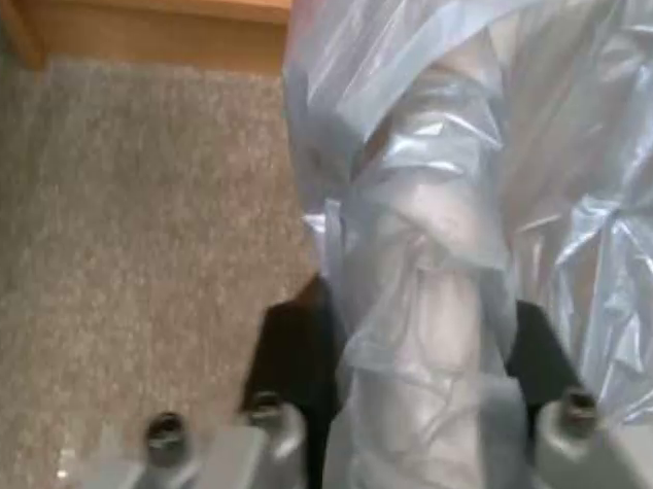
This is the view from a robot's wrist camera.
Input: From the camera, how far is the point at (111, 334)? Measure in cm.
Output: ~34.5 centimeters
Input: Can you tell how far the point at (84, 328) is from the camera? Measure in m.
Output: ~0.345 meters
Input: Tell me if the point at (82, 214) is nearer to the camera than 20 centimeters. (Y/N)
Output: N
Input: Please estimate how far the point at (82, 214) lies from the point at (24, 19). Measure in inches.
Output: ~4.5 inches
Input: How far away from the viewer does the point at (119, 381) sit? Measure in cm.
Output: ~33.5 centimeters
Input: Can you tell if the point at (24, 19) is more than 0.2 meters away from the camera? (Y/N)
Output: Y
